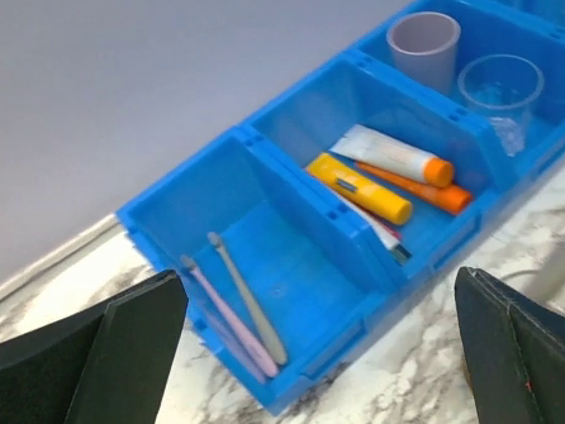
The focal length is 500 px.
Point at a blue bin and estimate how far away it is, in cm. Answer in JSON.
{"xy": [328, 286], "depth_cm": 51.5}
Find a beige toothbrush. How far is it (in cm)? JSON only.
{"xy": [266, 330], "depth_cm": 49.1}
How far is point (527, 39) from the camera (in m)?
0.532
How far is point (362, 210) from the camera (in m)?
0.554
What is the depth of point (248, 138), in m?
0.508
